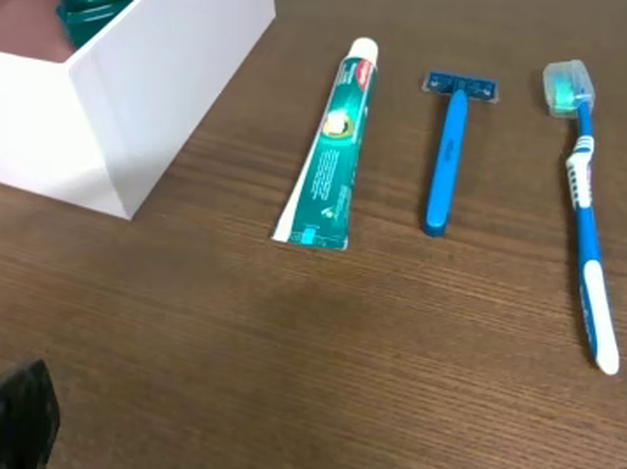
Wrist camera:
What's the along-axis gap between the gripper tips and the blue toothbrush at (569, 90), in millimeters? Around 248 mm forward.
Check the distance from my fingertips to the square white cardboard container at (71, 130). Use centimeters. Around 18.4 cm to the square white cardboard container at (71, 130).
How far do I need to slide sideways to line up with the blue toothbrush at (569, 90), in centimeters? 13.7 cm right, approximately.
